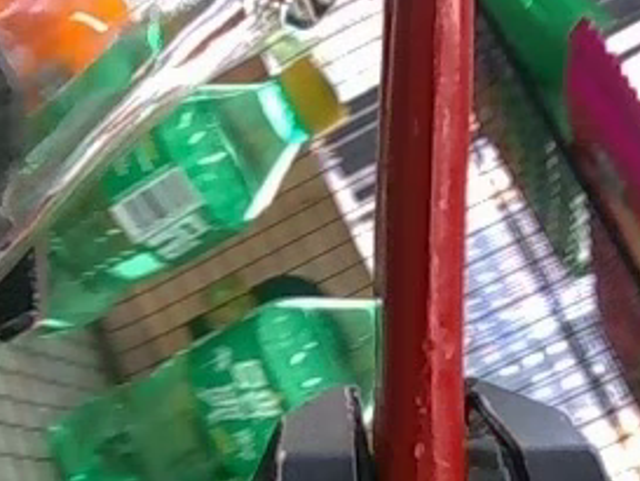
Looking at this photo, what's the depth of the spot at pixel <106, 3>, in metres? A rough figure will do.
Close to 0.11 m.
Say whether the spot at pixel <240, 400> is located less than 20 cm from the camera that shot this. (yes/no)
No.
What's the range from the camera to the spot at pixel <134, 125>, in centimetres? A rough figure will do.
12 cm or so.
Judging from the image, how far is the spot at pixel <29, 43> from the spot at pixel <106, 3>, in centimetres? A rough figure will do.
Best guess: 1 cm.
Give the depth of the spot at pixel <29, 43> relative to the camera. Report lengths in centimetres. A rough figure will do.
The spot at pixel <29, 43> sits about 10 cm away.
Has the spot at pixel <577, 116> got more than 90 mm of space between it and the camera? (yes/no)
Yes.
